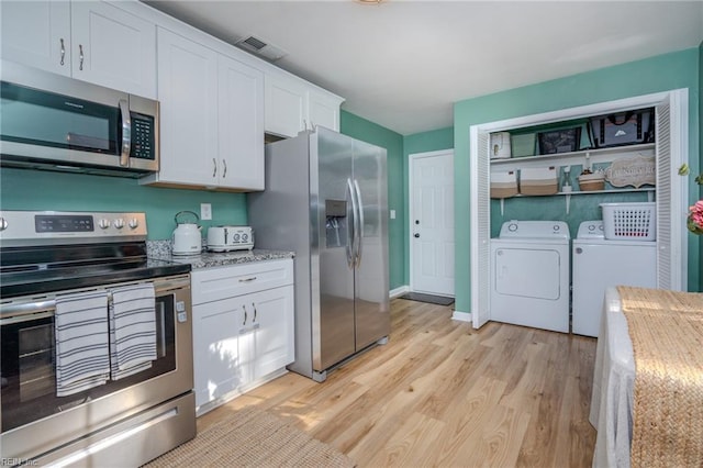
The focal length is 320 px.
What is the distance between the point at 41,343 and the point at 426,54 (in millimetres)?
2844

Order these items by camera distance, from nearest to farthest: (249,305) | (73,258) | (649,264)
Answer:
(73,258) < (249,305) < (649,264)

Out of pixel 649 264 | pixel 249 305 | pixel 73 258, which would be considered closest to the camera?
pixel 73 258

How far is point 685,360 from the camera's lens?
0.87 metres

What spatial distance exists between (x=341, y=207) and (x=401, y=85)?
147 cm

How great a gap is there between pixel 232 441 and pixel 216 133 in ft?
6.08

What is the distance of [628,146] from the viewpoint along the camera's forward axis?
3023mm

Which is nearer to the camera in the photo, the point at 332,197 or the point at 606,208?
the point at 332,197

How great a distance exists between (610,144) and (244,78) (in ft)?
11.1

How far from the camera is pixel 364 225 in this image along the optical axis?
8.78 ft

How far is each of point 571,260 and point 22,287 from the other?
4089 mm

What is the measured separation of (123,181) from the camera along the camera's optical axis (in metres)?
2.01

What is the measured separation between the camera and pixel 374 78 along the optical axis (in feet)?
9.57

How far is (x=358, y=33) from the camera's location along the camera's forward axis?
7.22 ft

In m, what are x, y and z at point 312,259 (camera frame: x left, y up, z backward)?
(0.28, -0.18, -2.29)

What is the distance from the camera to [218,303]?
1916mm

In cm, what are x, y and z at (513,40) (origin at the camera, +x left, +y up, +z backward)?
(-117, 140, -232)

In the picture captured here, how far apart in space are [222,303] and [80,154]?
1.04 meters

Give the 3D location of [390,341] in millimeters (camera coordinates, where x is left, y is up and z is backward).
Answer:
(-370, -1016, -3047)

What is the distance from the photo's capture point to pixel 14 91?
4.58ft

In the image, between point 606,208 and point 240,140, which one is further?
point 606,208

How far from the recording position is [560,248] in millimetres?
3180

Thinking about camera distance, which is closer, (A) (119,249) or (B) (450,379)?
(A) (119,249)
